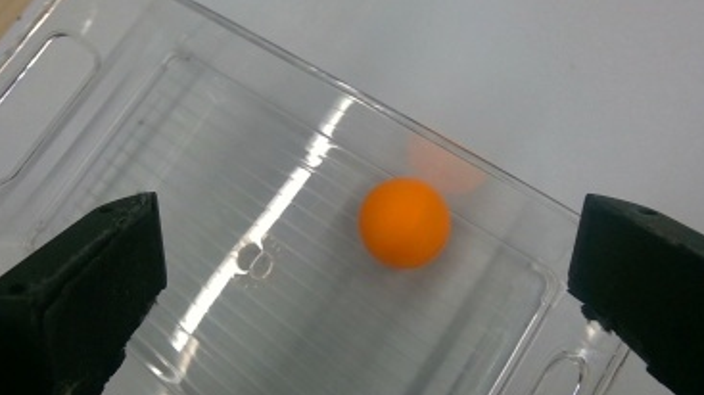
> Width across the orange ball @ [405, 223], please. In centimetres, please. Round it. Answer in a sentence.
That'd be about 4 centimeters.
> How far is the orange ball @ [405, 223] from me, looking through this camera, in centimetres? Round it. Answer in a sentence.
Its depth is about 17 centimeters.
